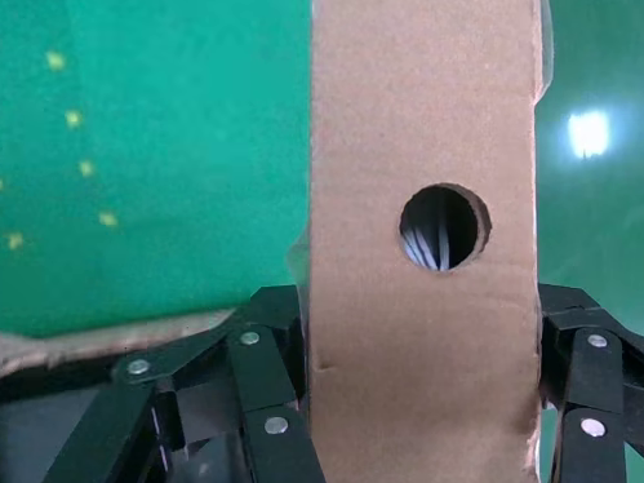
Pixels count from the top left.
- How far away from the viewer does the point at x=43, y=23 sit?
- approximately 21.2 inches
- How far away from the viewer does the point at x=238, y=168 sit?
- approximately 22.5 inches
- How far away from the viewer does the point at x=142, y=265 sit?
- approximately 21.2 inches
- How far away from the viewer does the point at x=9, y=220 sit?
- approximately 20.2 inches
